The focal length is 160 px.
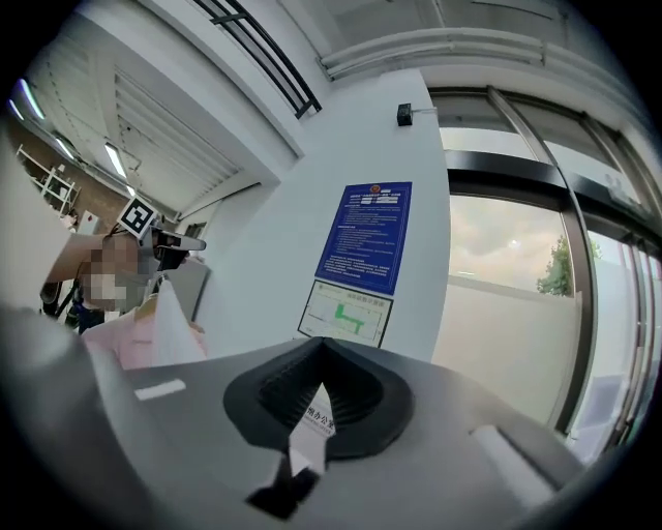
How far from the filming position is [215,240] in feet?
4.394

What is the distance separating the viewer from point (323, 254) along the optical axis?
61.6 centimetres

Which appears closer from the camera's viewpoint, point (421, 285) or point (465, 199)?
point (421, 285)

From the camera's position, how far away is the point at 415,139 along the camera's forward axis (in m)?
0.605

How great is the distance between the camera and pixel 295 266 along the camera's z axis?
0.668m

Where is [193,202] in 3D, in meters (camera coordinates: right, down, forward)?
(-2.954, -1.310, 2.655)

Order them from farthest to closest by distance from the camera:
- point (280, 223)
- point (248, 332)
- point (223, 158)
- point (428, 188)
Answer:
point (223, 158) > point (280, 223) > point (248, 332) > point (428, 188)

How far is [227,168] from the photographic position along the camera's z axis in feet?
4.691

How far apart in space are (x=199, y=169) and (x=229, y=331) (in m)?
2.099

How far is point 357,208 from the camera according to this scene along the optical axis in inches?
24.19

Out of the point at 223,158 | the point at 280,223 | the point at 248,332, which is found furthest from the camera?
the point at 223,158

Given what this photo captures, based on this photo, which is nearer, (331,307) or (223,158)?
(331,307)

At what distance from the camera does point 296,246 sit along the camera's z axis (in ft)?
2.333

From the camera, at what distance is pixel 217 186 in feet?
5.882

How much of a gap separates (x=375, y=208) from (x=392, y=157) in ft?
1.027

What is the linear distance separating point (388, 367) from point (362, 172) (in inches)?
31.28

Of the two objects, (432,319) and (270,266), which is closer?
(432,319)

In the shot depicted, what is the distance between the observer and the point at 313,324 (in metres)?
0.528

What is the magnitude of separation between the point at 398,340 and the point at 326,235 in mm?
464

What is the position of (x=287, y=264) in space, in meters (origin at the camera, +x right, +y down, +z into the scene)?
(-0.193, 0.010, 0.699)

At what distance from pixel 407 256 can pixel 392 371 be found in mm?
455

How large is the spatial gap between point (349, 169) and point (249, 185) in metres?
1.070

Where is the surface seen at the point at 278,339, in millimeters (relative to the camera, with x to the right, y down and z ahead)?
(-204, 310, 578)
